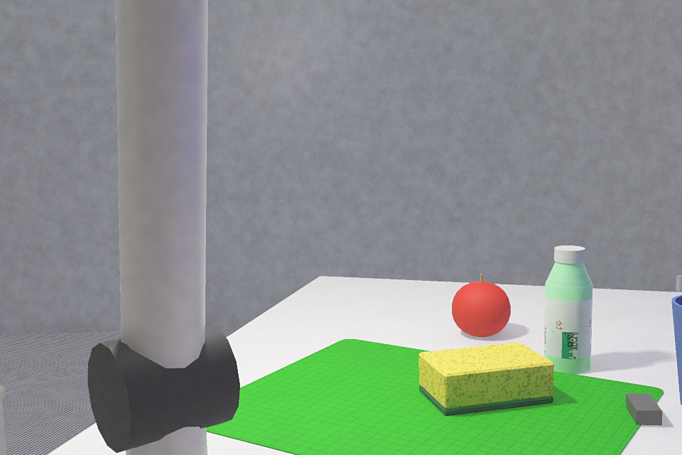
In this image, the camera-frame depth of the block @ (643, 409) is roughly 0.712 m.
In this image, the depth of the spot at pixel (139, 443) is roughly 0.494 m.
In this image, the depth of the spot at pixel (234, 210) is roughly 4.169 m.
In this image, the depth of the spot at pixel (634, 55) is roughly 4.164 m.
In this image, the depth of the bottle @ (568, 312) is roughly 0.839 m.
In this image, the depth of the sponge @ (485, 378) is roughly 0.746 m.
